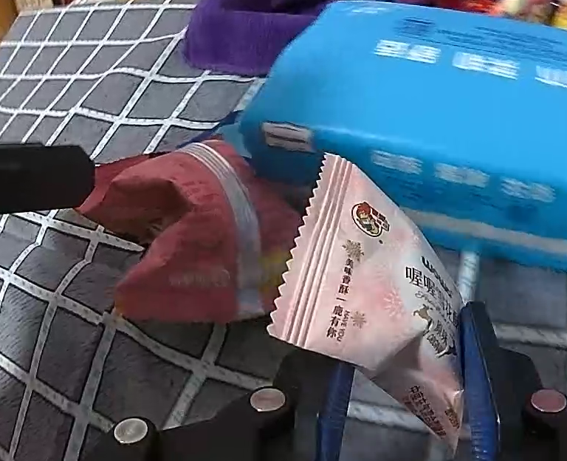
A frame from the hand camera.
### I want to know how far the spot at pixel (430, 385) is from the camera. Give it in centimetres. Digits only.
9

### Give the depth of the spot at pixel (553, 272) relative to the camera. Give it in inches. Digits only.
6

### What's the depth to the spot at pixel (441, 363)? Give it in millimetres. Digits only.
96

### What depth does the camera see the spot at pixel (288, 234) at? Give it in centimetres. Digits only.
16

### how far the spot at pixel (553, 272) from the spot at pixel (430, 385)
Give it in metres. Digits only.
0.09

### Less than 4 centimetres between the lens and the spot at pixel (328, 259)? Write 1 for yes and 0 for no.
0

